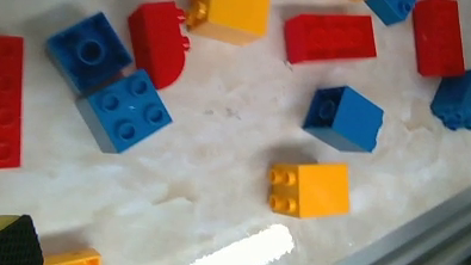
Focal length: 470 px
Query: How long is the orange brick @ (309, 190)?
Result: Approx. 5.1 cm.
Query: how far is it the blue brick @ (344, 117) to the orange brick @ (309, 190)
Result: Approx. 5.3 cm.
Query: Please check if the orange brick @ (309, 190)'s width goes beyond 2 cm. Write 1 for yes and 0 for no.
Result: 1
